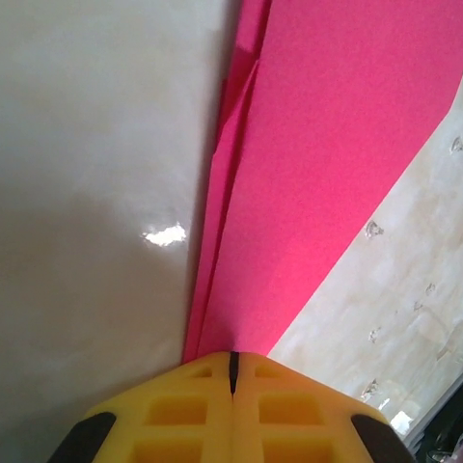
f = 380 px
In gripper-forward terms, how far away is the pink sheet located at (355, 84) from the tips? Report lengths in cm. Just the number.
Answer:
2.4
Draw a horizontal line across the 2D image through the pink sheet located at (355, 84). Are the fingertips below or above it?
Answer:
below
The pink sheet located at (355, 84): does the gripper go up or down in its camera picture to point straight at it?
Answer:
up
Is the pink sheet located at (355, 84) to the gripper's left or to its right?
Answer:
right
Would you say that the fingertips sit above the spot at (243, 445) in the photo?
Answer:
yes
